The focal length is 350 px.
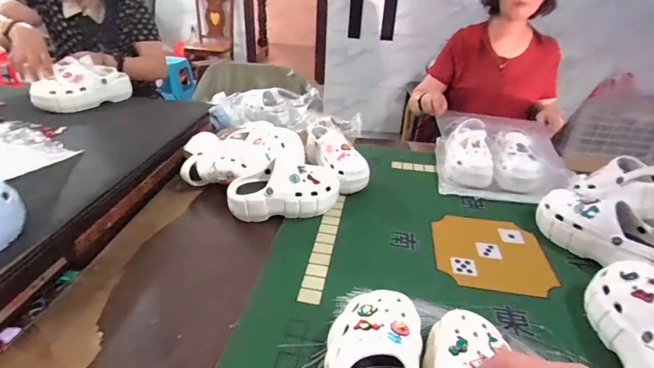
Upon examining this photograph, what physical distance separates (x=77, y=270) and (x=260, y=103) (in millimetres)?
909

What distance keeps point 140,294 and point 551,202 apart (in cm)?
82.2

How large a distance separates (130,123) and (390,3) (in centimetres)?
191.9

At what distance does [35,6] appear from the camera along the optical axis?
117.1 centimetres

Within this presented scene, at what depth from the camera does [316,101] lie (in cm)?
139.4

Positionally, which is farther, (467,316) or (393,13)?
(393,13)

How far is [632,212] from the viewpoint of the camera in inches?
25.91

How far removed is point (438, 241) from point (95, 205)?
69.2cm

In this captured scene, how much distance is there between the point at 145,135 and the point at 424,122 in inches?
38.89

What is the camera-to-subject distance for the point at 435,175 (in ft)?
3.112

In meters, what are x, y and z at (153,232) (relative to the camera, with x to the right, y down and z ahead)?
(-0.361, 0.101, 0.727)

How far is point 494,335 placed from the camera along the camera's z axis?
0.451m

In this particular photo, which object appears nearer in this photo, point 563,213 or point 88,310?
point 88,310

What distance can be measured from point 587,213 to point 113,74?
126.7 centimetres

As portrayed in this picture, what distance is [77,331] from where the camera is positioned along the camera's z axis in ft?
1.728

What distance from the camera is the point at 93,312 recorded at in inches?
21.91

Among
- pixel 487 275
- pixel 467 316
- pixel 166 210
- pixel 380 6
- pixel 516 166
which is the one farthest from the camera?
pixel 380 6

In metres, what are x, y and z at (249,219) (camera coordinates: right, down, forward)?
(-0.168, 0.076, 0.757)

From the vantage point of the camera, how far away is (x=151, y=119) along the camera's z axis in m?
1.131

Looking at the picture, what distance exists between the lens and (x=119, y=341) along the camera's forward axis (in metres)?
0.527

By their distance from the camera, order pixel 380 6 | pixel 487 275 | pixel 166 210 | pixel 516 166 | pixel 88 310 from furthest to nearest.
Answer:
pixel 380 6
pixel 516 166
pixel 166 210
pixel 487 275
pixel 88 310

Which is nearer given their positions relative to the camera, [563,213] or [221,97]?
[563,213]

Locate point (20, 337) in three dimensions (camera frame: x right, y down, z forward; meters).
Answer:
(-0.460, 0.230, 0.524)
